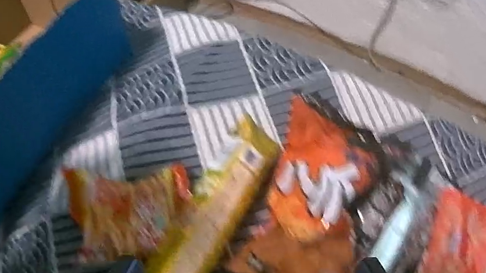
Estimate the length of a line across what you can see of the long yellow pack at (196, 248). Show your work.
True size ≈ 4.1 cm
Edge pixels: (168, 231), (220, 262)
Size in the image = sqrt((220 - 168)^2 + (262 - 231)^2) = 61 px
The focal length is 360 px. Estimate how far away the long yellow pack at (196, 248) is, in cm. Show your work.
Depth = focal length * true size / size in the image = 360 * 4.1 / 61 = 24.2 cm
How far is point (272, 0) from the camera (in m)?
0.80
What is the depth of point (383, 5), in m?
0.66
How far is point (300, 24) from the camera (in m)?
0.82
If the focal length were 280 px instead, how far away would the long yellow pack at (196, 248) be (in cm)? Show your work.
Depth = focal length * true size / size in the image = 280 * 4.1 / 61 = 18.8 cm
